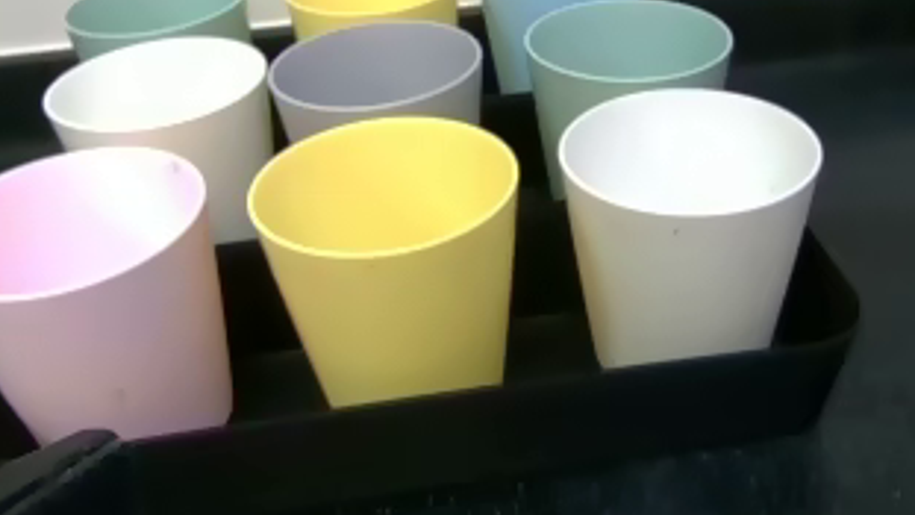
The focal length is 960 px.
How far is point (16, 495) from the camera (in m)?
0.088
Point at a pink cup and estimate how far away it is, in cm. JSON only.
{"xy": [80, 289], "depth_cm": 22.9}
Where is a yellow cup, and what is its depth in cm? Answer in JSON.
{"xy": [383, 257], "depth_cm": 23.6}
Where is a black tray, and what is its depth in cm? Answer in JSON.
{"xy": [816, 357], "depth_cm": 27.3}
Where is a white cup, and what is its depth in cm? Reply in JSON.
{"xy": [692, 225], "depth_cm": 24.7}
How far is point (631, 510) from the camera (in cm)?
27.5
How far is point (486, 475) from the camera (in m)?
0.281
